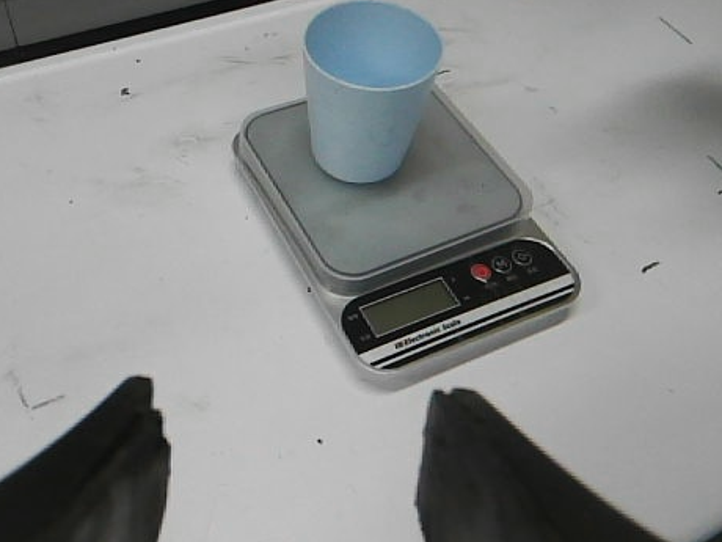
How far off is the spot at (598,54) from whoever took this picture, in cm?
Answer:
around 62.2 centimetres
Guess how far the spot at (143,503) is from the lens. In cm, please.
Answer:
around 10.5 centimetres
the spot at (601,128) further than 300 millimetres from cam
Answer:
yes
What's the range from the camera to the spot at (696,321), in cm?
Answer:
around 47.2 centimetres
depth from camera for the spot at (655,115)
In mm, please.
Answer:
around 583 millimetres
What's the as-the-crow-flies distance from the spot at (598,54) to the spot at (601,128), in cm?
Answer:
around 8.7 centimetres
